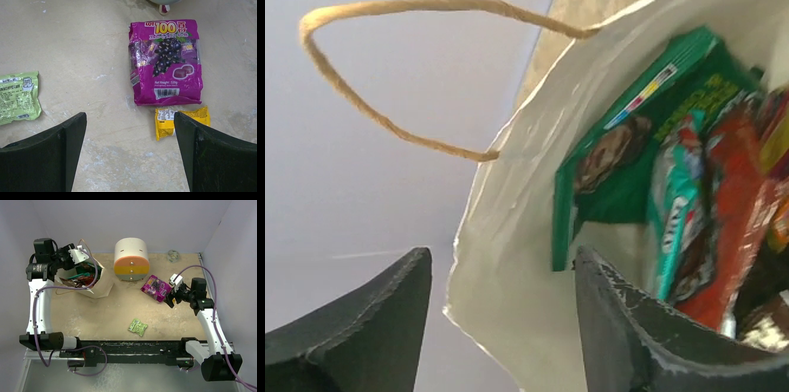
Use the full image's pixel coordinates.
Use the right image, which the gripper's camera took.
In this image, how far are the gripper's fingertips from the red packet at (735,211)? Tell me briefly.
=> Distance is 161 mm.
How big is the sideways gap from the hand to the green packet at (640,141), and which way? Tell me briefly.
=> Close to 104 mm right.
